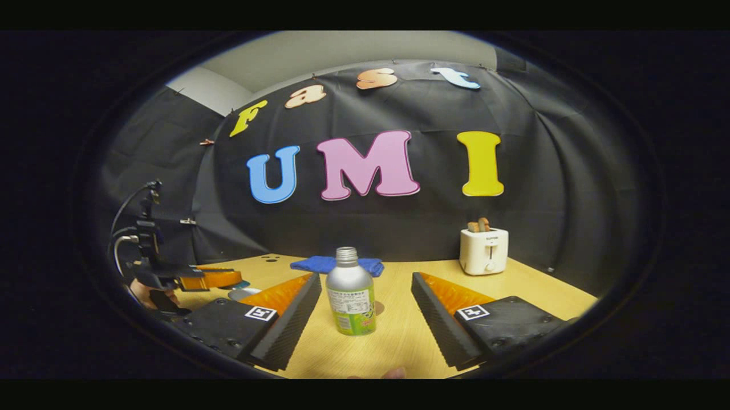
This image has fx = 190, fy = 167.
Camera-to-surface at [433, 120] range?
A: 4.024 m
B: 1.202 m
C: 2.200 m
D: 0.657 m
D
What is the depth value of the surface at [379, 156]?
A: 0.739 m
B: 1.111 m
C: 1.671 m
A
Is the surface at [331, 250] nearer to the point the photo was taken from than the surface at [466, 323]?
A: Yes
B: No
B
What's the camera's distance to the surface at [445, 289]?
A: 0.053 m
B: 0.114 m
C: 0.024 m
B
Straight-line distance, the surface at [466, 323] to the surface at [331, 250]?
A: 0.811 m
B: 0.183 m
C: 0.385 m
A
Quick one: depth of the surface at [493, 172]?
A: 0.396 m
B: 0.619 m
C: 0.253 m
B
